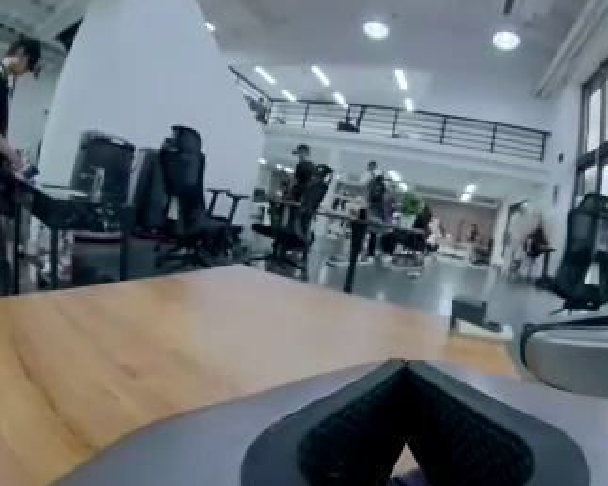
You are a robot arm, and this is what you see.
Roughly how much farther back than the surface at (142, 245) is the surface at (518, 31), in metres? 0.54 metres.
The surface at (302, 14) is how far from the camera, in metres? 5.09 metres.
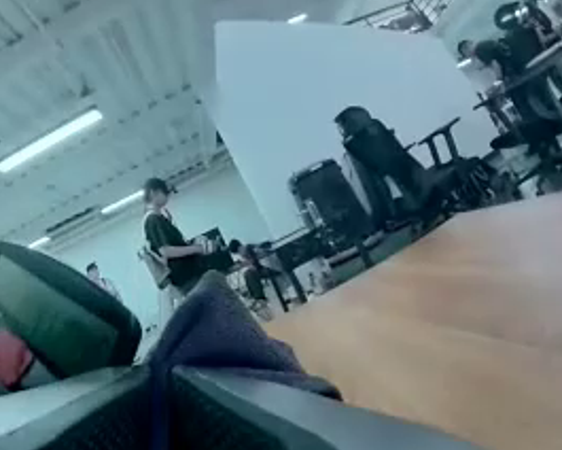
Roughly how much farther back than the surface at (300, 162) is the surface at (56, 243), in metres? 0.77 metres.
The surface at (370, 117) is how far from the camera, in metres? 1.98 metres.
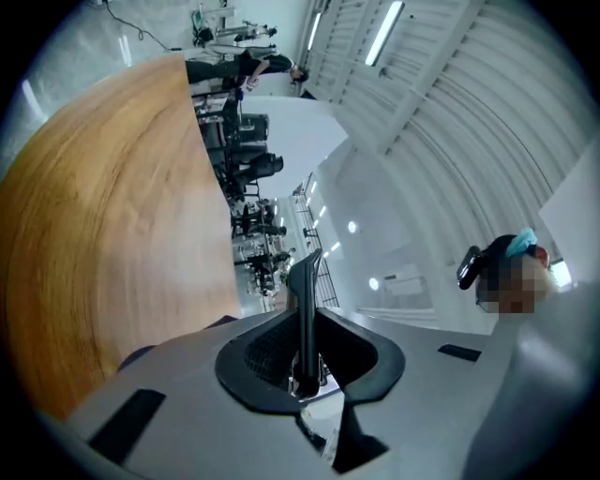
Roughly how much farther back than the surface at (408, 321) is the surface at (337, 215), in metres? 3.20 metres.
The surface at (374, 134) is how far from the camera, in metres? 1.88 metres.
